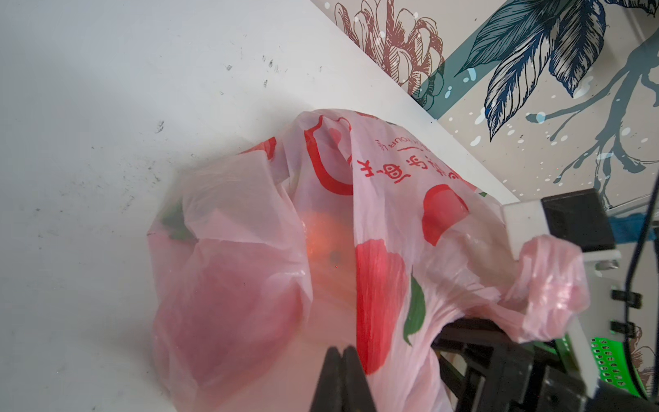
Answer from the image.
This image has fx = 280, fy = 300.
Hey, which is nearer the camera, the point at (x=95, y=43) or the white bracket at (x=527, y=221)?
A. the white bracket at (x=527, y=221) B. the point at (x=95, y=43)
A.

Straight-line distance, the point at (x=66, y=215) to the white bracket at (x=527, y=221)?
A. 26.3 centimeters B. 17.4 centimeters C. 39.7 centimeters
A.

Which of the two, the point at (x=570, y=103) or the point at (x=66, y=215), is further from the camera?
A. the point at (x=570, y=103) B. the point at (x=66, y=215)
A.

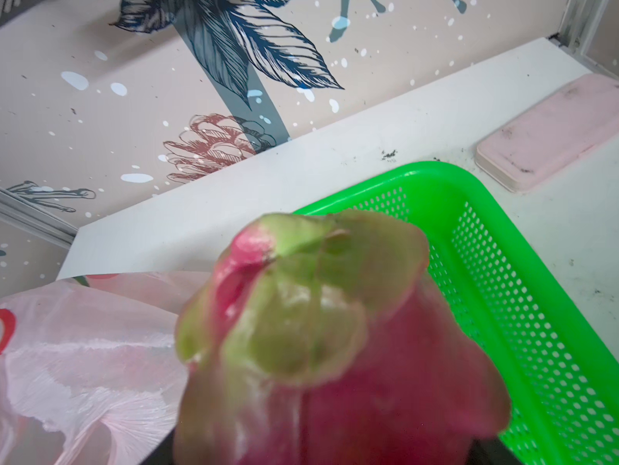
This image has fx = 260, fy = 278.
Hey, which is nearer the camera, the point at (x=68, y=71) or the point at (x=311, y=407)?
A. the point at (x=68, y=71) B. the point at (x=311, y=407)
B.

Straight-line distance, the point at (x=279, y=147) to the point at (x=68, y=71)?
A. 120.1 centimeters B. 36.4 centimeters C. 66.1 centimeters
B.

Which of the two, the point at (x=118, y=298) or the point at (x=135, y=42), is further from the camera?
A. the point at (x=118, y=298) B. the point at (x=135, y=42)
B.

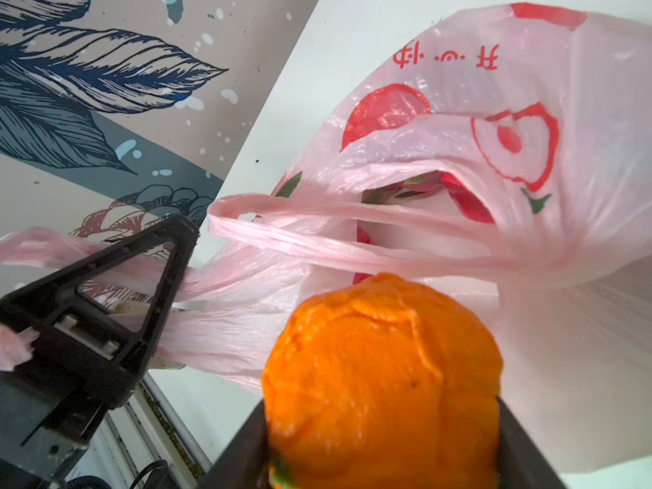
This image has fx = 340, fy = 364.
Hey, which is nearer the camera, the point at (x=158, y=5) or the orange fruit at (x=380, y=341)?
A. the orange fruit at (x=380, y=341) B. the point at (x=158, y=5)
A.

Straight-line distance, the point at (x=260, y=488) to the orange fruit at (x=380, y=341)?
A. 4.3 centimeters B. 8.2 centimeters
A.

Which of the two, the point at (x=260, y=488) or the point at (x=249, y=77), is further from the camera?
A. the point at (x=260, y=488) B. the point at (x=249, y=77)
B.

